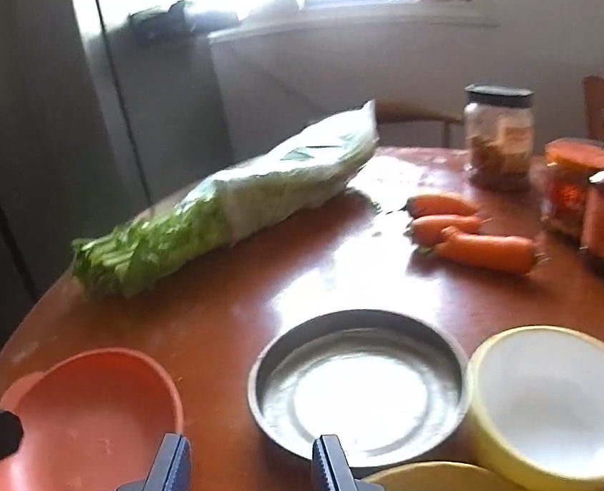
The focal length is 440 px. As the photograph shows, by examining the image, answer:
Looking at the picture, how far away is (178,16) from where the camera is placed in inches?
36.37

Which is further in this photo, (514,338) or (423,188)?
(423,188)

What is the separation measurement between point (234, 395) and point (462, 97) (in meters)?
1.312

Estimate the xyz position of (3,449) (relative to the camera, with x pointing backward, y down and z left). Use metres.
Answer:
(-0.121, 0.070, 0.109)

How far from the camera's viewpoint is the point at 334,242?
0.470 metres

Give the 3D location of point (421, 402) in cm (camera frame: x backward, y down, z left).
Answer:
(-26.0, 9.6, -7.8)

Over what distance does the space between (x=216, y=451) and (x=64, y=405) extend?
123mm

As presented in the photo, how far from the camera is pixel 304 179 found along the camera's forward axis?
1.627 ft

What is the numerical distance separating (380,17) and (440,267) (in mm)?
1133

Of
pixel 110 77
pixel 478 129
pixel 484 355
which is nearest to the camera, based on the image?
pixel 484 355

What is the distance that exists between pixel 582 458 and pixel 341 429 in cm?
15.5

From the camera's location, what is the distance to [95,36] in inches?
31.81

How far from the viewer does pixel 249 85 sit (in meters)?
1.413

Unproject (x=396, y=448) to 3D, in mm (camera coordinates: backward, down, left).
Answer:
(-230, 114, -57)

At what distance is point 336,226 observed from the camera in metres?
0.505

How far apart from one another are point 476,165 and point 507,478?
1.612 feet

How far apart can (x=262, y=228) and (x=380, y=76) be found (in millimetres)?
1037

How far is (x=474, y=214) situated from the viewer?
48.9 centimetres

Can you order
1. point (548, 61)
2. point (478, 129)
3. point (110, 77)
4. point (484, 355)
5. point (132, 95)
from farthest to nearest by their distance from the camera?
point (548, 61), point (132, 95), point (110, 77), point (478, 129), point (484, 355)

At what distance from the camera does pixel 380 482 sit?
0.187 m

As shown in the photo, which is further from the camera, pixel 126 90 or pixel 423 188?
pixel 126 90

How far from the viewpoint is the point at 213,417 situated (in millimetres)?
268

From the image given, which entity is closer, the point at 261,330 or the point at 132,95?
the point at 261,330
